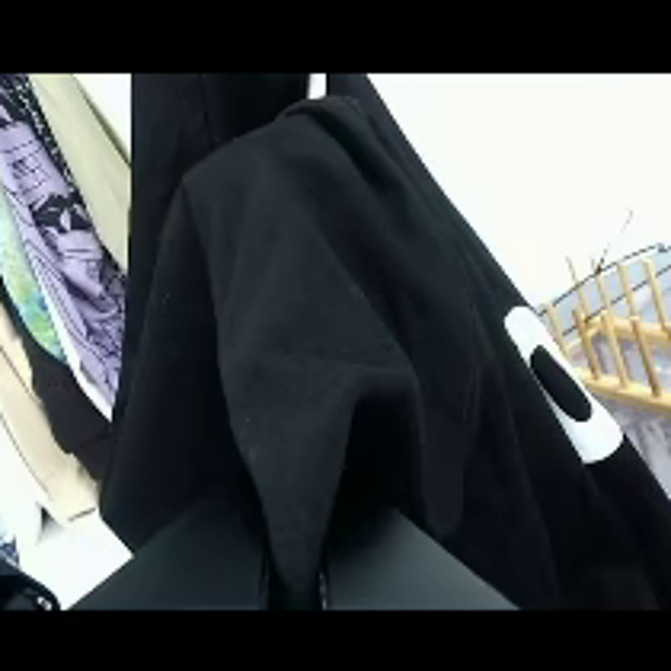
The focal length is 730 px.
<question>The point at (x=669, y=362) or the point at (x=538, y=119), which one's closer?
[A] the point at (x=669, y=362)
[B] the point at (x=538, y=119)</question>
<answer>[A]</answer>
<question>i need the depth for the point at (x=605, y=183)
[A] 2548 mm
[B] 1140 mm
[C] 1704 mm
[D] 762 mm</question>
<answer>[B]</answer>
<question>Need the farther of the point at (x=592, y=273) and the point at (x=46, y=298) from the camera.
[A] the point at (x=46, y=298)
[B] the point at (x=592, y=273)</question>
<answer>[B]</answer>
